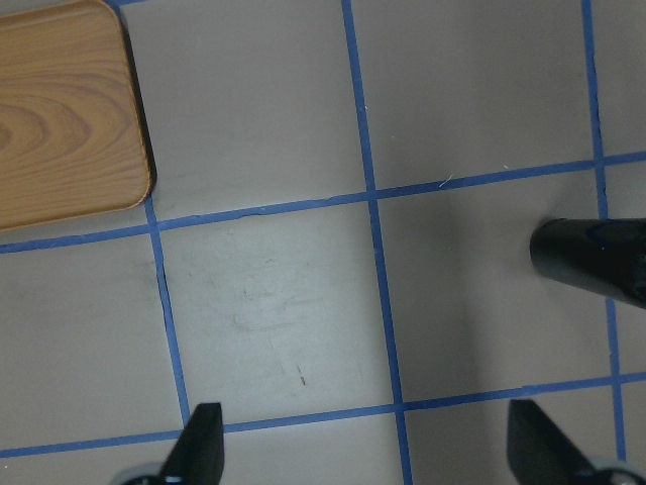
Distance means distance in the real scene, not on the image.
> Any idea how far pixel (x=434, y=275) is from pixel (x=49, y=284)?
42.9 cm
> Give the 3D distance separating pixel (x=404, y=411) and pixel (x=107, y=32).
52.2 cm
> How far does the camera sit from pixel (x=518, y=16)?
48.0 cm
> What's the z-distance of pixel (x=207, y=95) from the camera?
49.7 cm
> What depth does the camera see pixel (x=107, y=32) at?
49.1 cm
